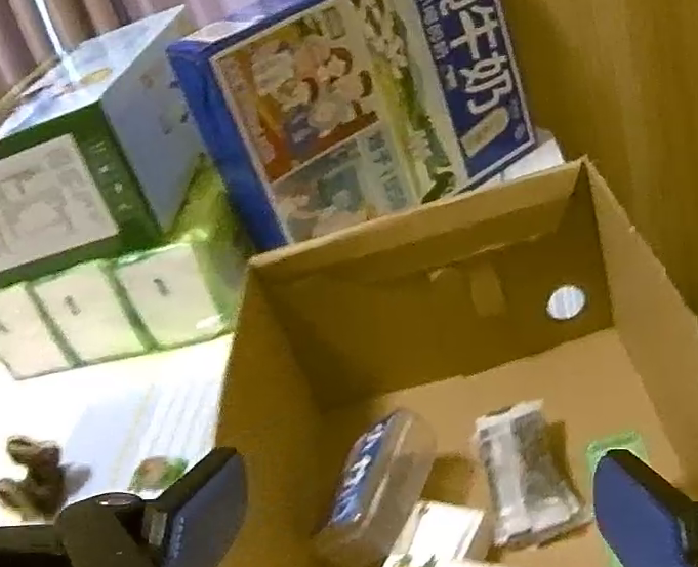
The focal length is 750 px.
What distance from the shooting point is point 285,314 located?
0.478m

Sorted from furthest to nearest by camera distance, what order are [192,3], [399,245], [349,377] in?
1. [192,3]
2. [349,377]
3. [399,245]

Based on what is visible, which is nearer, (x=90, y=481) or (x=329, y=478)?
(x=329, y=478)

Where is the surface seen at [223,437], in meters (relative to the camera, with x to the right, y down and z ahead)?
(-0.058, 0.070, 0.347)

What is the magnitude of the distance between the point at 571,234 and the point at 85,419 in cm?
41.7

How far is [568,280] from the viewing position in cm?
47.3

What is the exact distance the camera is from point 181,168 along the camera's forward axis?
0.663 metres

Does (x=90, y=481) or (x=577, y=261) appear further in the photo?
(x=90, y=481)

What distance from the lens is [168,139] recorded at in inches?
25.36

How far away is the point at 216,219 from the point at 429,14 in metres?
0.249

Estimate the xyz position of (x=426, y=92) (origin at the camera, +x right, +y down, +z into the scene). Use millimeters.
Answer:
(65, -164, 644)

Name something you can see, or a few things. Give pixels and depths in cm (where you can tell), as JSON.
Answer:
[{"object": "clear blue-label case", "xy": [372, 487]}, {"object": "black-and-white packet", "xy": [522, 476], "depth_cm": 39.7}, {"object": "cardboard box", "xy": [647, 276], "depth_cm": 35.4}]

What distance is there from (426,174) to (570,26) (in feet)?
0.730

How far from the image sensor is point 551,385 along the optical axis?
1.554 feet

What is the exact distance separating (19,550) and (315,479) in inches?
14.99

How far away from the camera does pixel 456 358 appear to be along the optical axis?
1.639 feet

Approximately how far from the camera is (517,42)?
72.3 cm

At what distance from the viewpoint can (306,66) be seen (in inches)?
22.78
